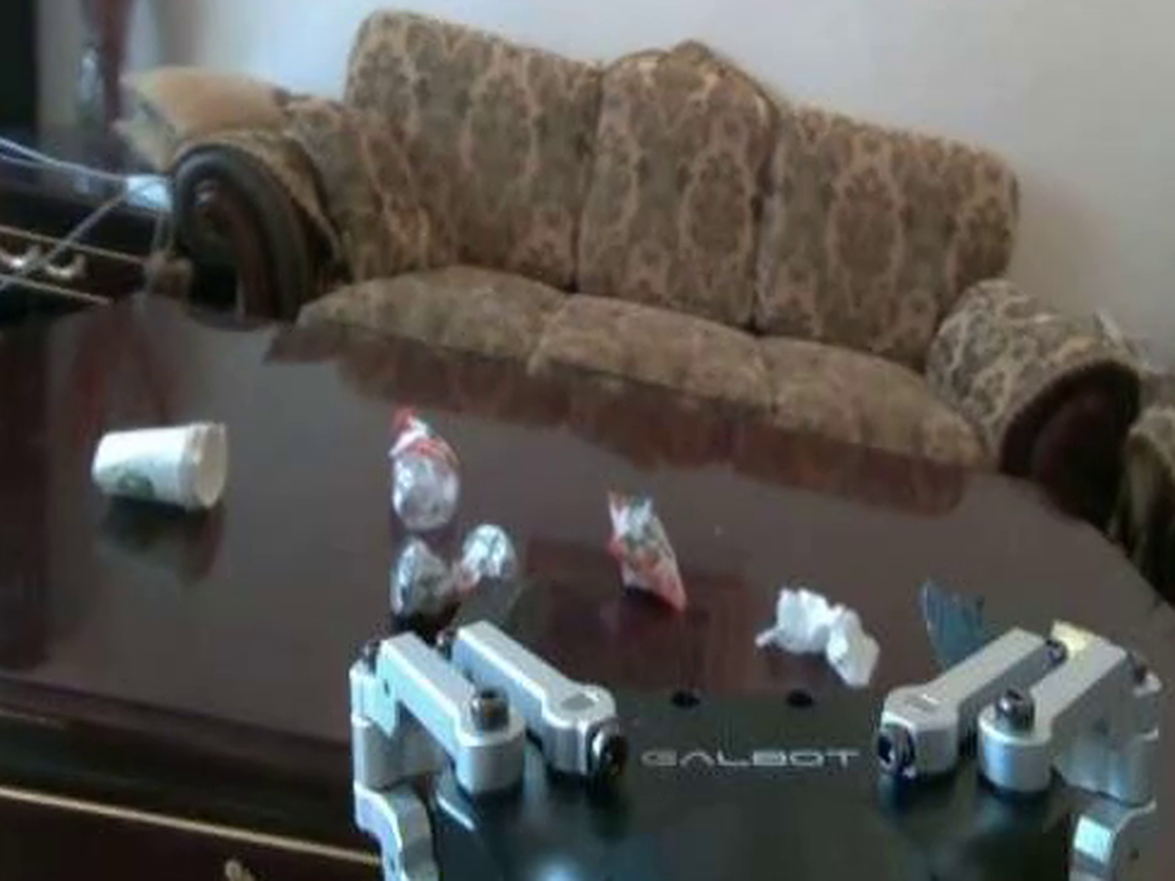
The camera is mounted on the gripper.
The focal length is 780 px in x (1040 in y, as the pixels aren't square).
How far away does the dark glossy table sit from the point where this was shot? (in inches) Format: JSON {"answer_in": 29.1}
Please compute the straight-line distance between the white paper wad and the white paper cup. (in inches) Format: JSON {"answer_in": 28.1}
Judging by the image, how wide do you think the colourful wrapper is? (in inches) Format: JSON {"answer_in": 2.5}
